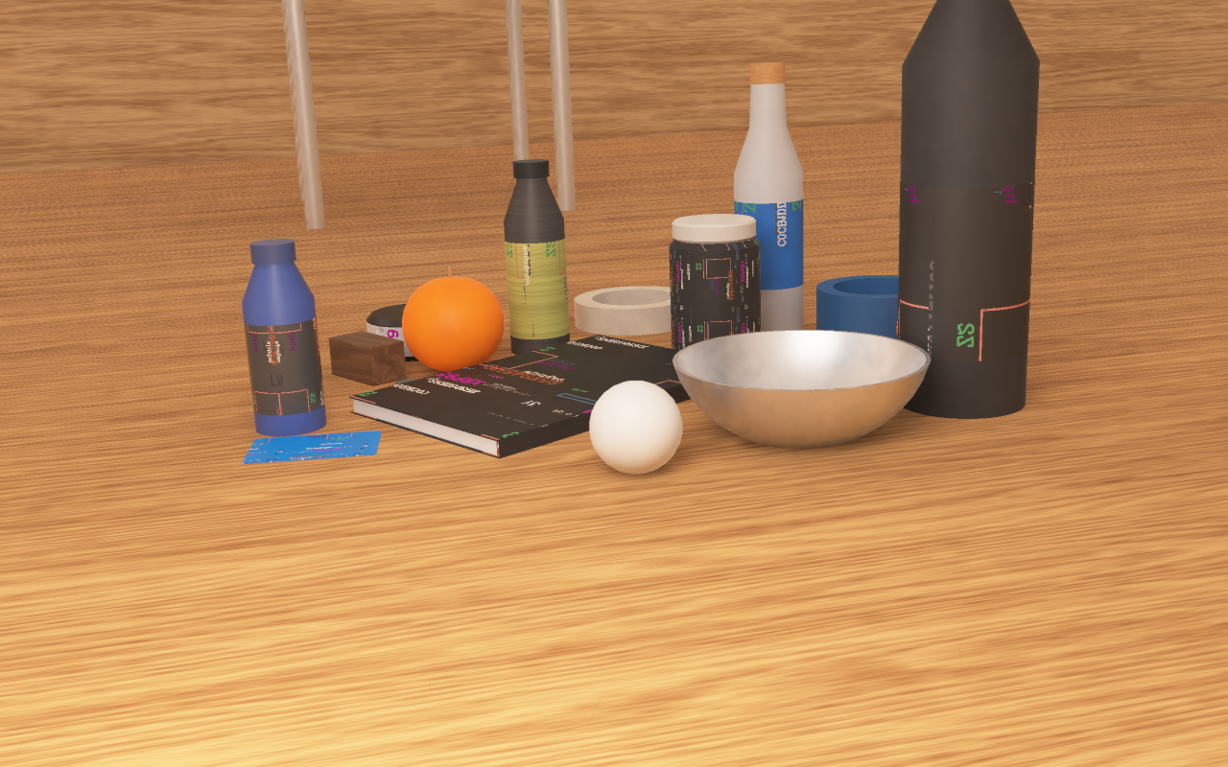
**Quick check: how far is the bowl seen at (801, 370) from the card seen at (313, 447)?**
34.1 centimetres

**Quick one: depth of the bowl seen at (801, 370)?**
93.8 centimetres

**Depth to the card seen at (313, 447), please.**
88.7 centimetres

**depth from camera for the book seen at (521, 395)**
95.0 centimetres

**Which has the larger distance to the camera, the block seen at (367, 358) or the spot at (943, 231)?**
the block seen at (367, 358)

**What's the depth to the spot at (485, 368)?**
103.1 centimetres

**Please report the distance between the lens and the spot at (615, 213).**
198.7 centimetres

